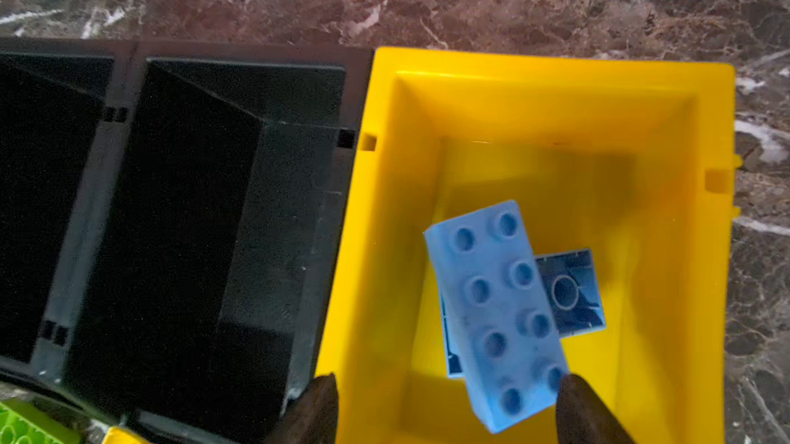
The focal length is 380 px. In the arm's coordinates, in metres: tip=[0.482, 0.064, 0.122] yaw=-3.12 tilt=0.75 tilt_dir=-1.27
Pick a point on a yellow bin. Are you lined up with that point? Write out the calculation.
Yellow bin: pixel (551, 69)
Going straight down, the gripper lands at: (464, 367)
Gap right in the picture ≈ 0.034 m
Gap up in the picture ≈ 0.090 m
Picture right, in the arm's axes = (cos(yaw), sin(yaw)) = (cos(-3.12), sin(-3.12)) = (-1.000, -0.022)
Picture up, in the arm's axes = (-sin(yaw), cos(yaw)) = (0.022, -1.000)
Move = gap right × picture right + gap up × picture up = 0.034 × (-1.000, -0.022) + 0.090 × (0.022, -1.000) = (-0.032, -0.091) m
Target = tip + move = (0.482, 0.064) + (-0.032, -0.091) = (0.450, -0.027) m
Length of the move = √((-0.032)² + (-0.091)²) = 0.096 m
Lined up (within 0.02 m)? 0.096 ≥ 0.02, so no
